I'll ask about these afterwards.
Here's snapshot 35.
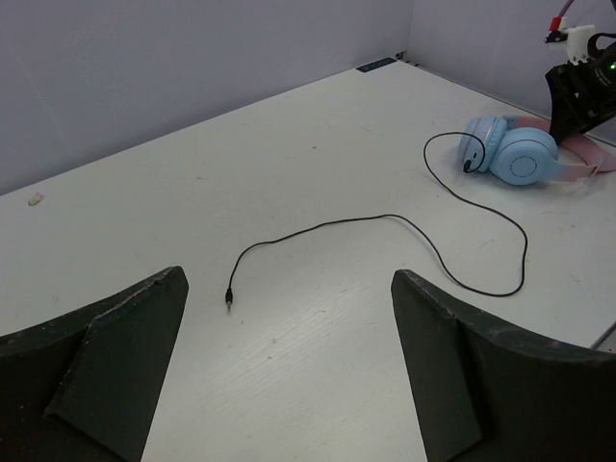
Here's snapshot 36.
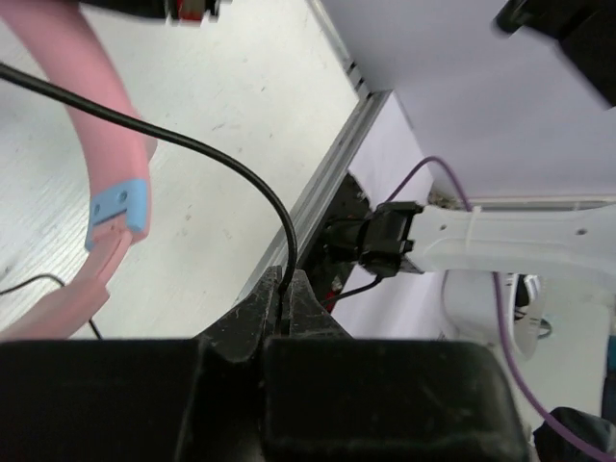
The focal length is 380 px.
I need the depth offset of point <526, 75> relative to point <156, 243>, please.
That's about 16.4 centimeters.
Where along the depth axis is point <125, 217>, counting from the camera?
I'd say 14.7 centimeters.
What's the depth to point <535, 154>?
Roughly 62.2 centimeters.
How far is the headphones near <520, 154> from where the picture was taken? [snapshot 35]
It's about 52.3 centimeters away.
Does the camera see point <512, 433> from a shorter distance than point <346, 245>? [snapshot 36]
yes
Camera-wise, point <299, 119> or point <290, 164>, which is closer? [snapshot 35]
Point <290, 164> is closer to the camera.
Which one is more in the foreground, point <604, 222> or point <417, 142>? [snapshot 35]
The nearer one is point <604, 222>.
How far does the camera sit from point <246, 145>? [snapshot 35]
Estimated at 68.5 centimeters.
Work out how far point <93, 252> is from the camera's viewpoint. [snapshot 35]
Maybe 52.1 centimeters.
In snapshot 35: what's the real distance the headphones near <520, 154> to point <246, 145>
I'd say 43.8 centimeters.
